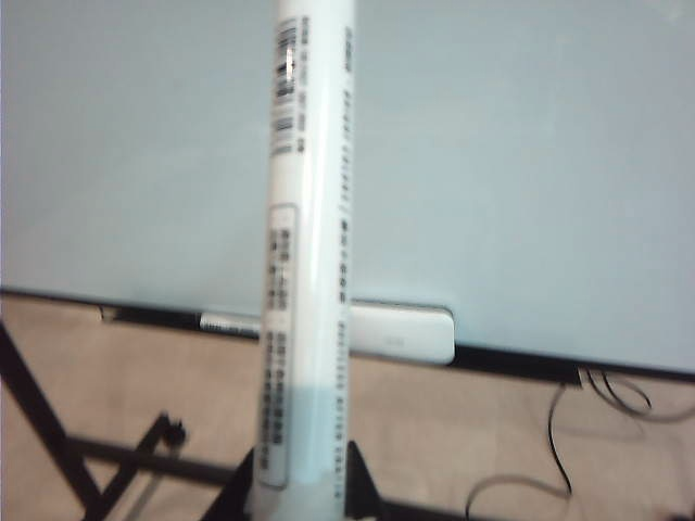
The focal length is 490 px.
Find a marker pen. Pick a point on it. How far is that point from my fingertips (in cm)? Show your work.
Where the fingertips would meet: at (307, 451), depth ≈ 9.6 cm
Marker pen: at (310, 217), depth ≈ 7.6 cm
Ahead = object depth − fingertip depth = 7.6 − 9.6 = -2.0 cm
Right of the fingertips ≈ 0.2 cm
Down from the fingertips ≈ -4.4 cm
Distance = √(ahead² + right² + down²) = √((-2.0)² + 0.2² + (-4.4)²) = 4.8 cm
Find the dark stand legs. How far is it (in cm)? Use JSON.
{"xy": [65, 455], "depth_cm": 98.7}
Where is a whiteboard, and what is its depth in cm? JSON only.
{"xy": [520, 162], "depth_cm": 43.0}
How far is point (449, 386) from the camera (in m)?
1.387
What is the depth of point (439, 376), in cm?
142.3
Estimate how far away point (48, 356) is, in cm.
168.4
